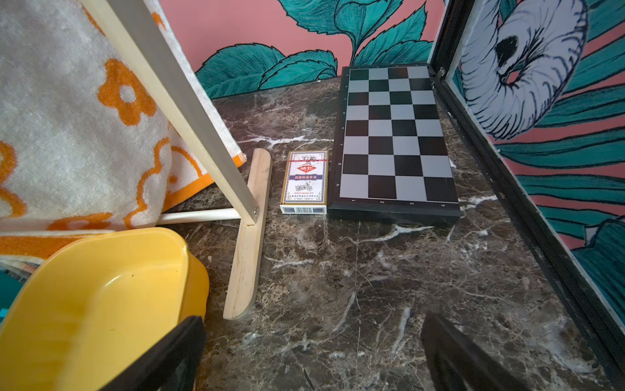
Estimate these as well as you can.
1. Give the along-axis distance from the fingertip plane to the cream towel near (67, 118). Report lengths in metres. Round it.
Approx. 0.11 m
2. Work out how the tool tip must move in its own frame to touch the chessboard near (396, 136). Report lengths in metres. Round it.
Right: 0.11 m, up: 0.03 m and forward: 0.24 m
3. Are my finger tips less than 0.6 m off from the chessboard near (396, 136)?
Yes
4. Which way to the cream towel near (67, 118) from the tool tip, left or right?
Left
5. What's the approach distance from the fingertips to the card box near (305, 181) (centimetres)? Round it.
Approx. 21 cm
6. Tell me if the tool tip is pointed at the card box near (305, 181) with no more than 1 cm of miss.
No
